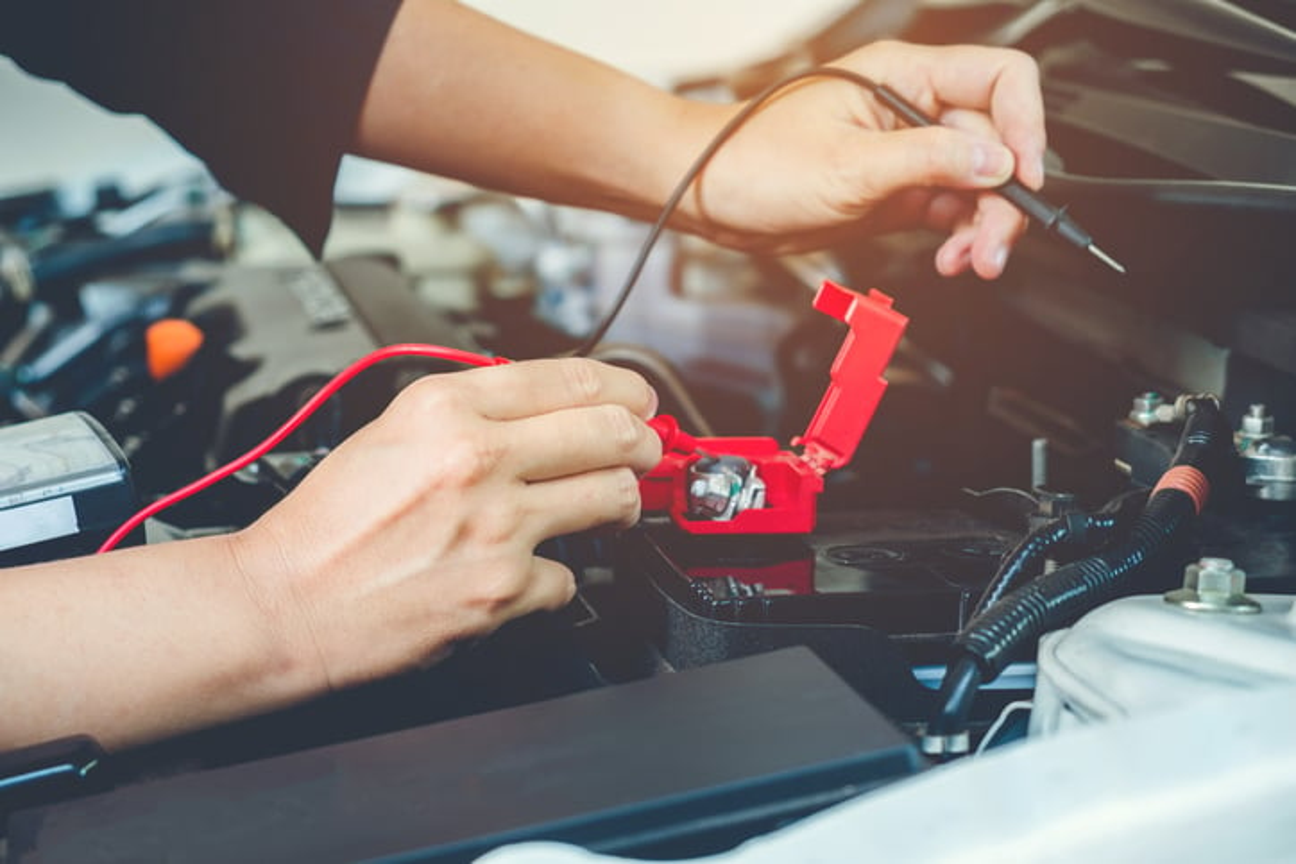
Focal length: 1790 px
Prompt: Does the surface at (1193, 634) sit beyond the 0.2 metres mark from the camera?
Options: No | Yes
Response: Yes

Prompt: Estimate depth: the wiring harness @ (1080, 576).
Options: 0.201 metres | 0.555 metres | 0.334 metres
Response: 0.555 metres

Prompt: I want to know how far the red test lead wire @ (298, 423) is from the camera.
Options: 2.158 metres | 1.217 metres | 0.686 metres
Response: 0.686 metres

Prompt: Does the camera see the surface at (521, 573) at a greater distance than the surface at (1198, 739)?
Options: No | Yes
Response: Yes

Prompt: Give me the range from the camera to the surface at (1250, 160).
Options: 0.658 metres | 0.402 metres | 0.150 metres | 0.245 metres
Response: 0.658 metres

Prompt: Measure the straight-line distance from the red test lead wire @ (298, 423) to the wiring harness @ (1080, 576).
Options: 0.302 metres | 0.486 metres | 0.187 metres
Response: 0.302 metres

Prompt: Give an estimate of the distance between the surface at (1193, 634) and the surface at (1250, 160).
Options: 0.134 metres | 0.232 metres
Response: 0.232 metres

